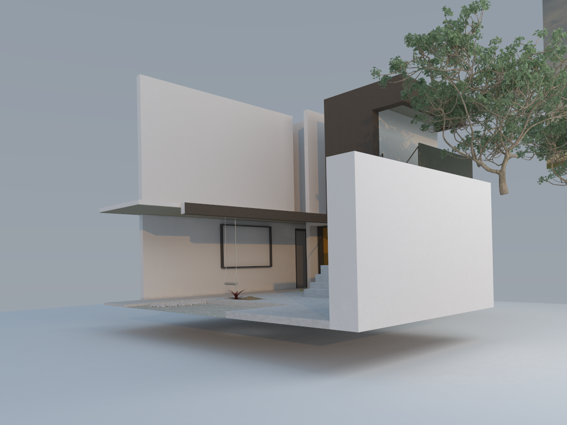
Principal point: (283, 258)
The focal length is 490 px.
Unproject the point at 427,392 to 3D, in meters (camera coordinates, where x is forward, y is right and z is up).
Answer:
(5.75, 1.70, -1.58)

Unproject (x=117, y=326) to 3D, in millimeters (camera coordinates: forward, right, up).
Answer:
(12768, -4346, -1765)

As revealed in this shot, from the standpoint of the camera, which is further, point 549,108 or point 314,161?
point 314,161

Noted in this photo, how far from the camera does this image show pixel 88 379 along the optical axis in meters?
6.79

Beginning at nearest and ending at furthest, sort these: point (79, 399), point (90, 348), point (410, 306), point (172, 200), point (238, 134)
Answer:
point (79, 399) < point (410, 306) < point (90, 348) < point (172, 200) < point (238, 134)

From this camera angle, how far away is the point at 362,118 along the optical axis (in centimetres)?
1380

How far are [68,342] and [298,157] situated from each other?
10.2 metres

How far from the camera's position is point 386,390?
588 centimetres

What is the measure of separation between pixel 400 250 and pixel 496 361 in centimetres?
229

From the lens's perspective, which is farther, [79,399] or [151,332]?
[151,332]

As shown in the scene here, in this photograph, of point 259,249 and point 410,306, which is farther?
point 259,249

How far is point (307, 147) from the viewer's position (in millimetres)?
15766

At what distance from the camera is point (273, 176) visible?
15.8 metres

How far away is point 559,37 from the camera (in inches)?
361

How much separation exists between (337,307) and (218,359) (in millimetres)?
2476

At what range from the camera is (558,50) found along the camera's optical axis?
33.4 feet

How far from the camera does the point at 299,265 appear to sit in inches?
653

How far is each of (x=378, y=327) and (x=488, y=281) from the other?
3.59m

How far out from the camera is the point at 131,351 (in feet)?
29.5

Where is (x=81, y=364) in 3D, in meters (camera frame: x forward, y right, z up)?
(7.85, -3.24, -1.70)

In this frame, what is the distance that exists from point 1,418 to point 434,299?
6.03 metres

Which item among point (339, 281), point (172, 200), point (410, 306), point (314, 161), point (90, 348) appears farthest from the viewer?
point (314, 161)

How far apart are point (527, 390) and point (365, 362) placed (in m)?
2.38
